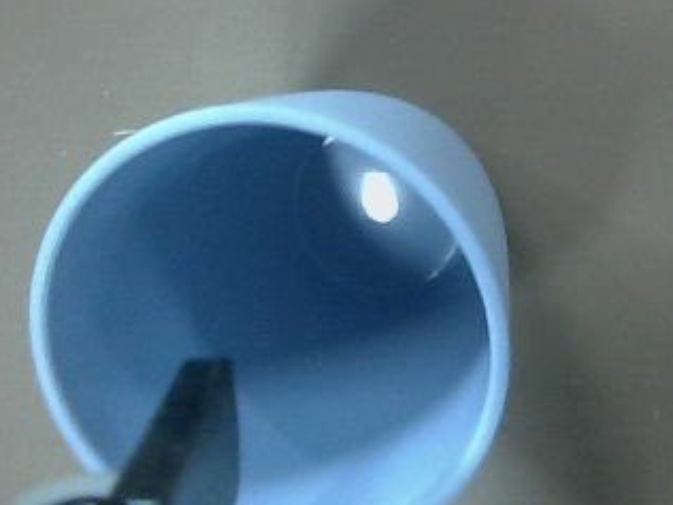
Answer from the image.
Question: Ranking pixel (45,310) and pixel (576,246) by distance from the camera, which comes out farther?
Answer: pixel (576,246)

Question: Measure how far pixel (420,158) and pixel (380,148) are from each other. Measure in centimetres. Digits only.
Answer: 1.0

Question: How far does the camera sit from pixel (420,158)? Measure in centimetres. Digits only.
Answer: 17.1

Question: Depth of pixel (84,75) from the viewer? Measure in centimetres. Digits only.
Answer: 26.8

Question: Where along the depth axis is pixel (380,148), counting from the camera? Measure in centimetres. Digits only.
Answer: 16.3

